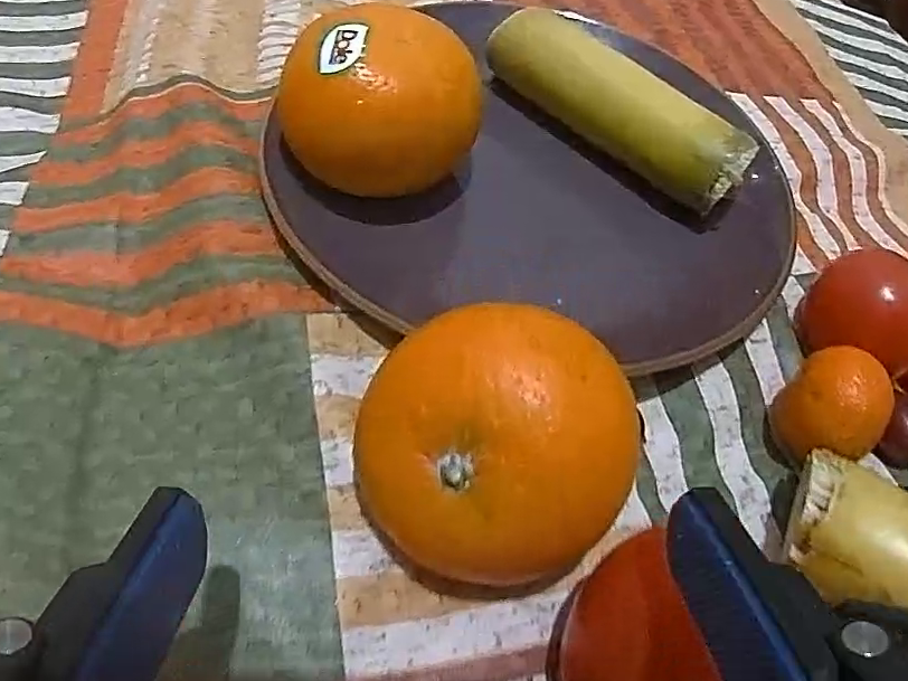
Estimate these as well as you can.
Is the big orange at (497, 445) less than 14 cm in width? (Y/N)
Y.

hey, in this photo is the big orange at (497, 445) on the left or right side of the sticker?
Right.

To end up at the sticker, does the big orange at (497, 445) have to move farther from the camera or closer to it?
Farther.

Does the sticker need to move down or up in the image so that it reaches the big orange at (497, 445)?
Down.

